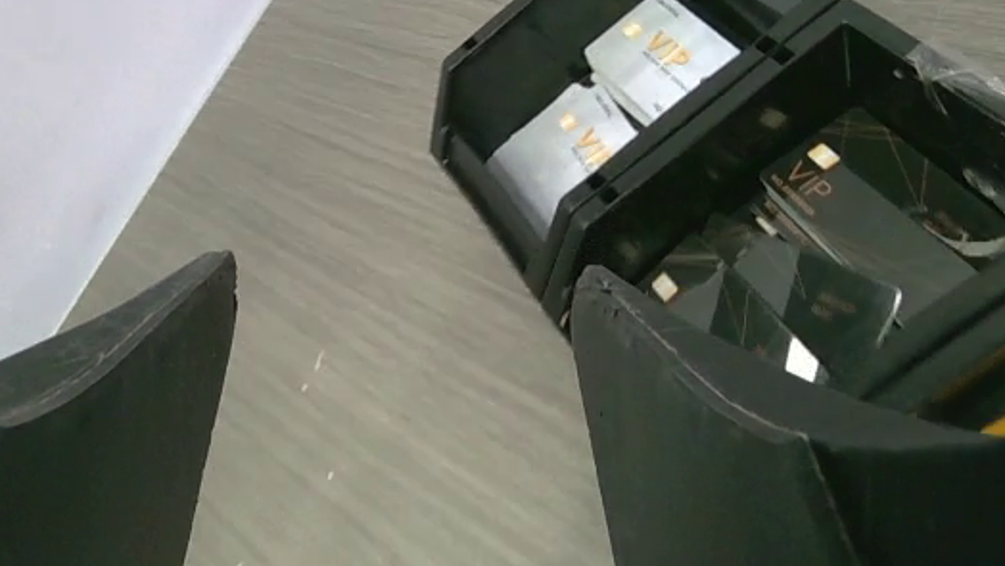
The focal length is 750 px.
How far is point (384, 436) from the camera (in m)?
0.401
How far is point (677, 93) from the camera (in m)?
0.377
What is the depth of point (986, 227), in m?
0.284
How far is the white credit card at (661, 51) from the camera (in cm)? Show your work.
Physical size ≈ 5.7 cm
Opposite edges: (612, 91), (700, 20)
Size in the image = √((700 − 612)² + (91 − 20)²) = 113 px
Distance = focal length × physical size ÷ size in the image = 750 × 5.7 ÷ 113 = 37.8 cm
